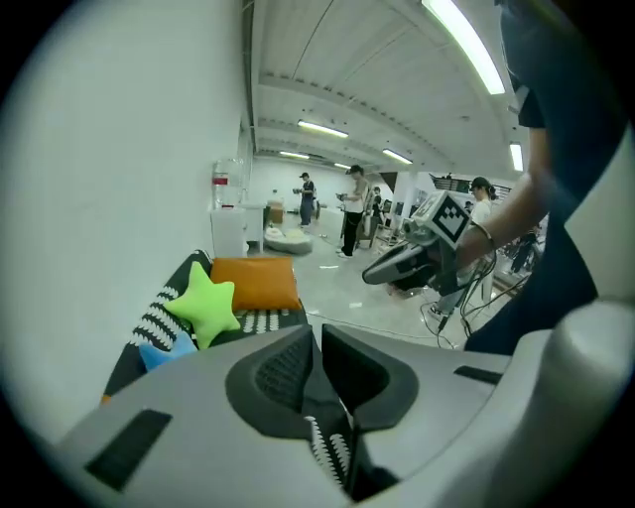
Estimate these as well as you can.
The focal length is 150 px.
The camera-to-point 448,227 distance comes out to 0.6 feet.
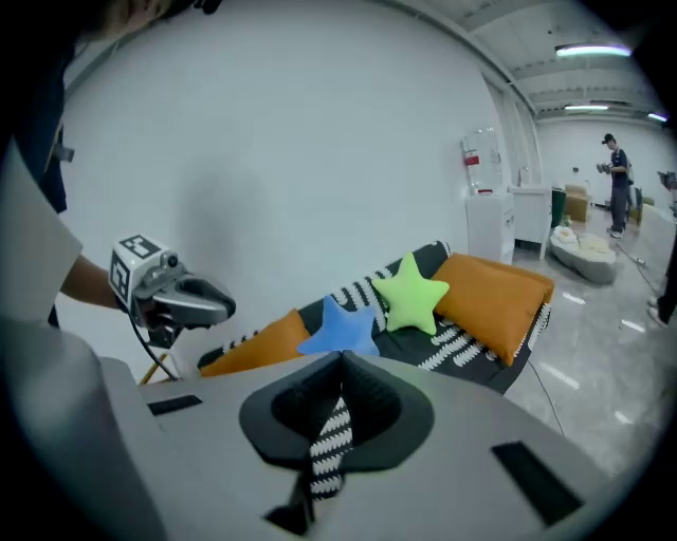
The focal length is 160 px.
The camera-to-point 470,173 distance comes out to 2.8 feet.
